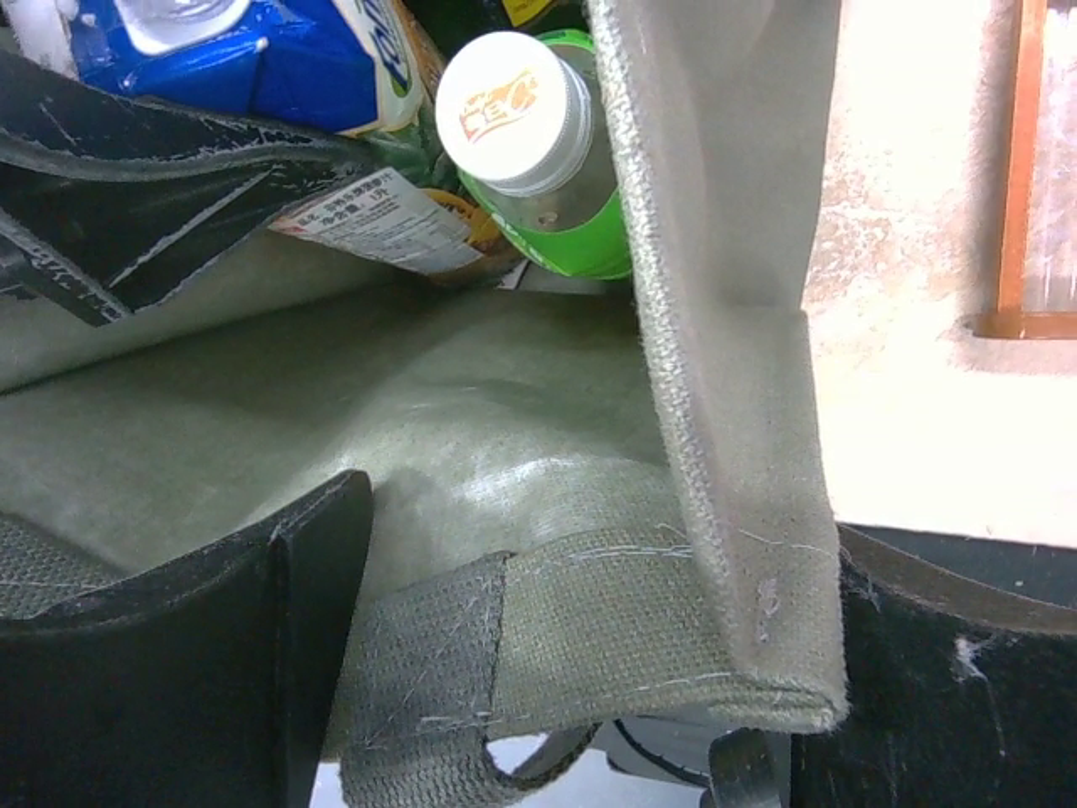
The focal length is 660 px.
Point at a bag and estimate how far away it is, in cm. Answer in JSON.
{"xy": [589, 559], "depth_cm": 10.0}
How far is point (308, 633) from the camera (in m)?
0.110
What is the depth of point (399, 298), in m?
0.304
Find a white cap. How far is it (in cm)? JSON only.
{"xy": [514, 105], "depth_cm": 13.3}
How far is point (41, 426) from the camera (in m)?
0.172
